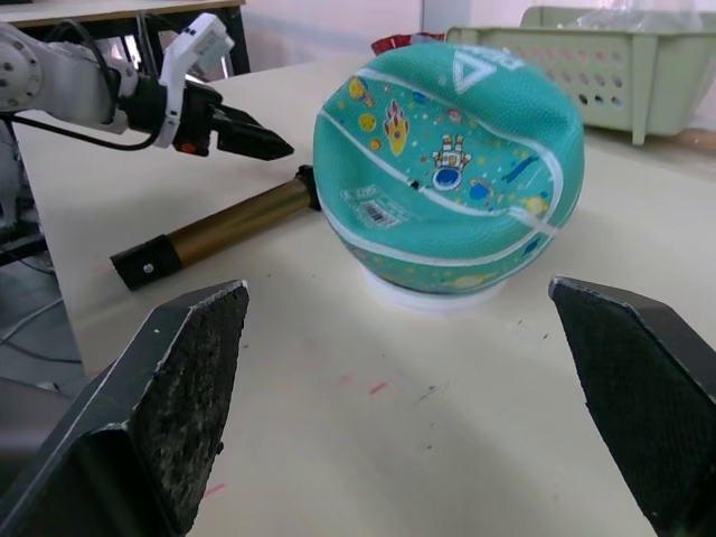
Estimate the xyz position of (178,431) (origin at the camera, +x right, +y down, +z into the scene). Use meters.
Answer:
(-0.027, 0.025, 0.066)

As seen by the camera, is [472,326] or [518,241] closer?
[518,241]

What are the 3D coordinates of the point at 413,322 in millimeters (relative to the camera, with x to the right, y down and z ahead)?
(37, 39, 295)

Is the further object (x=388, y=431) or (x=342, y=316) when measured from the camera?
(x=342, y=316)

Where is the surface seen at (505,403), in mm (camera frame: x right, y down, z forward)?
(81, 76, 240)

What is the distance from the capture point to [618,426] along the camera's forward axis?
3.03 inches

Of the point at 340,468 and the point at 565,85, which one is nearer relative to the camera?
the point at 340,468

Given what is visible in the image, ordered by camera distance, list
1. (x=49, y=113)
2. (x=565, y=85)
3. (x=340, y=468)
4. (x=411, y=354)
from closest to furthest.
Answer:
(x=340, y=468)
(x=411, y=354)
(x=49, y=113)
(x=565, y=85)

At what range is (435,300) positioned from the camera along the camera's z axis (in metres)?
0.29

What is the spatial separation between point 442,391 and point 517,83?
17.8 cm

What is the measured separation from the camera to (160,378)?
0.06m

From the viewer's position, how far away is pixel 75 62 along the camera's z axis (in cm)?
33.6

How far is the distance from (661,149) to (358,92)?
15.82 inches

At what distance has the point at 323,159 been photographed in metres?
0.31

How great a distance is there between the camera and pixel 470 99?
256mm

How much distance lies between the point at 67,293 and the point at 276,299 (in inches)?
6.58

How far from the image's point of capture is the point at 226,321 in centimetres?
8.8

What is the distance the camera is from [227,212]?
14.56 inches

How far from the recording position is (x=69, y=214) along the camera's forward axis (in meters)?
0.43

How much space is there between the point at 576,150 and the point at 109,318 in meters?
0.32

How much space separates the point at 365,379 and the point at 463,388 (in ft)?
0.19

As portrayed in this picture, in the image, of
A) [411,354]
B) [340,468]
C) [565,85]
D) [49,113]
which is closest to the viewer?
[340,468]

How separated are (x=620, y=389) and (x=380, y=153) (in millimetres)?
252
